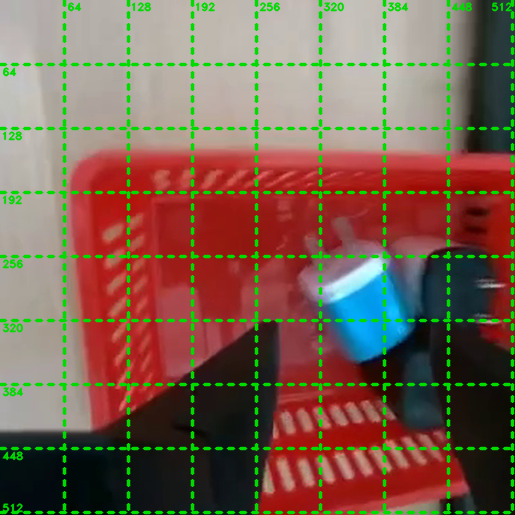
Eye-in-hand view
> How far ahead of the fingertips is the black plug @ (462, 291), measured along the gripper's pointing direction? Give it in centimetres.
5.3 centimeters.
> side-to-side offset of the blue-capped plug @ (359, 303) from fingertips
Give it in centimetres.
0.6 centimeters to the right.
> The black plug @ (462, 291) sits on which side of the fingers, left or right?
Right.
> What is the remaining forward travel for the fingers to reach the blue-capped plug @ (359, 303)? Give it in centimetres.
4.5 centimeters.
